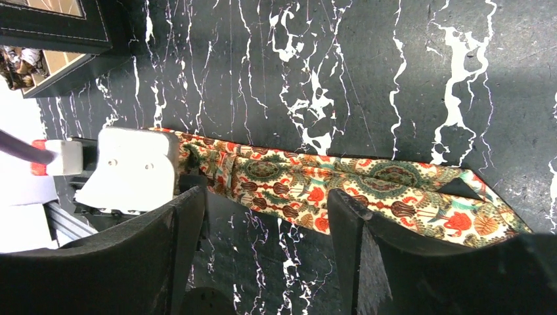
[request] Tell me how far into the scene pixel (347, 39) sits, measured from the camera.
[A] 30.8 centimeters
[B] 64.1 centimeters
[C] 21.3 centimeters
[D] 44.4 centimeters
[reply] C
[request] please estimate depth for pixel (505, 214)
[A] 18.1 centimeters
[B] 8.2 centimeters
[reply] A
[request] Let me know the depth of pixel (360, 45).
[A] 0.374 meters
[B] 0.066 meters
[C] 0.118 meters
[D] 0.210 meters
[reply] D
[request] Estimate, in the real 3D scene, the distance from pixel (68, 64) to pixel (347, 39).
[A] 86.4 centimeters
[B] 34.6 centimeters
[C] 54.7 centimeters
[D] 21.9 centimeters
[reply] B
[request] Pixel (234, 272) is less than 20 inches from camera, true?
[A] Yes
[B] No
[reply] A
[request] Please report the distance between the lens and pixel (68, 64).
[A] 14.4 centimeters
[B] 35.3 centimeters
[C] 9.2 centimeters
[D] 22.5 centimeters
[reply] B
